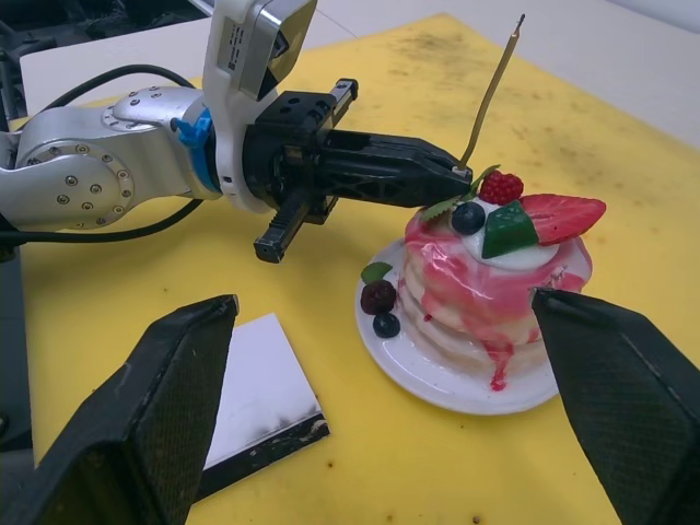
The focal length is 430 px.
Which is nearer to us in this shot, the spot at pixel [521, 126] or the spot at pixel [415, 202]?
the spot at pixel [415, 202]
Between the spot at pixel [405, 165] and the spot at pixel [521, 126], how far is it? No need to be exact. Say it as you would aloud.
twenty-three centimetres
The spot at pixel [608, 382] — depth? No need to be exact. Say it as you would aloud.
seven centimetres
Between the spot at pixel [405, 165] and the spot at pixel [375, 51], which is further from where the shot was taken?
the spot at pixel [375, 51]
